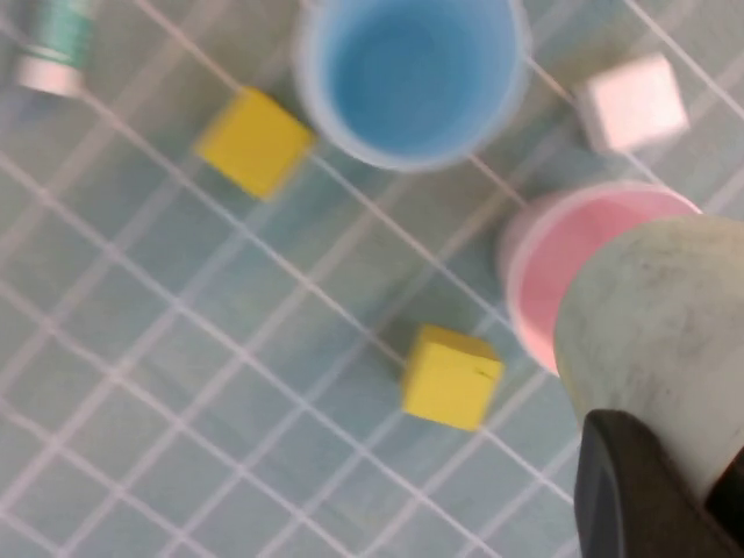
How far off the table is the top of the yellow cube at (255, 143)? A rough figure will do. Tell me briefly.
It reaches 38 mm.
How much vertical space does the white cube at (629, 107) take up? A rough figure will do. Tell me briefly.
It's 37 mm tall.
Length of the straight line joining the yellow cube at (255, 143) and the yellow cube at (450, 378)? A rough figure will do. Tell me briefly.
Roughly 132 mm in a straight line.
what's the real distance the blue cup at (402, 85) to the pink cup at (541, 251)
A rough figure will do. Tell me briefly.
Straight line: 120 mm.
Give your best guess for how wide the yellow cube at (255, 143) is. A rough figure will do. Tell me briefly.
Best guess: 36 mm.
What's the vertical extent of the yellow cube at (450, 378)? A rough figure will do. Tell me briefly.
I'd say 37 mm.
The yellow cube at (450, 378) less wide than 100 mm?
Yes
